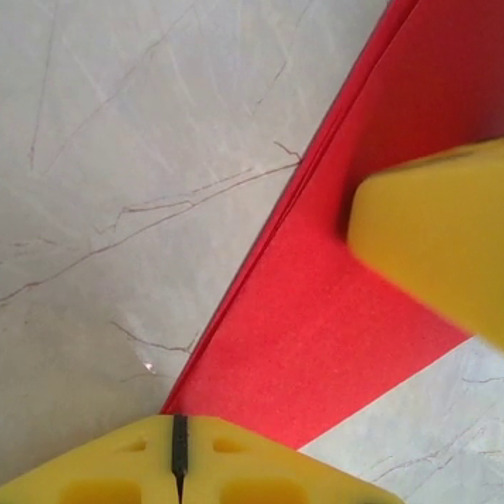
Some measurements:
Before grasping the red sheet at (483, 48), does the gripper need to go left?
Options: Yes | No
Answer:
No
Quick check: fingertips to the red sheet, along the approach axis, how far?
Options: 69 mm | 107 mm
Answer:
69 mm
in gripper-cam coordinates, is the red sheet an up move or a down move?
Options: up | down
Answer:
up
